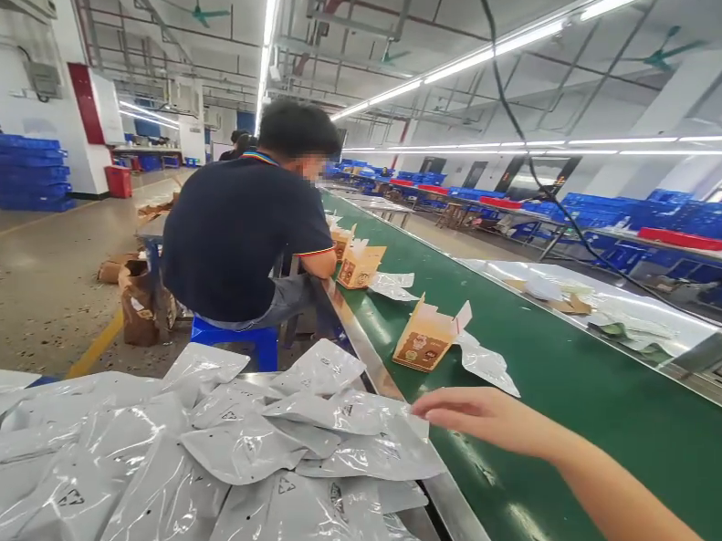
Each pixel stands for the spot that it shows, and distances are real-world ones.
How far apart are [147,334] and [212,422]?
1343mm

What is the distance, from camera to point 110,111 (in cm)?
357.3

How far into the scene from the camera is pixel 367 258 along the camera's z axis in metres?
0.763

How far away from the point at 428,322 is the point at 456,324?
0.154ft

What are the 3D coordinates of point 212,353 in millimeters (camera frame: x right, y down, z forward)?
(-237, 176, 420)

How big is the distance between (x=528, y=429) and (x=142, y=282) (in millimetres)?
1420

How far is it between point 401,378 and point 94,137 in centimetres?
567.9

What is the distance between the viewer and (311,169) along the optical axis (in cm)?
78.1

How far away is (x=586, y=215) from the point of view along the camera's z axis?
532.7 centimetres

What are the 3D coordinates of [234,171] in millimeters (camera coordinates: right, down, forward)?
(-317, -327, 711)

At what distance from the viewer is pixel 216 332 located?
0.883 m

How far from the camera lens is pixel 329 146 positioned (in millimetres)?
785

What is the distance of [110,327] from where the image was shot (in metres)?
1.412

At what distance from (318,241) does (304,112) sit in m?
0.414

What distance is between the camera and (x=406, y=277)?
0.882 meters

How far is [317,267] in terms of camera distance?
81.9 centimetres

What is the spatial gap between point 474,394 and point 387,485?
0.496 feet

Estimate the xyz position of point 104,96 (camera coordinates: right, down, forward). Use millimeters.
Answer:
(-3044, -2751, 3240)
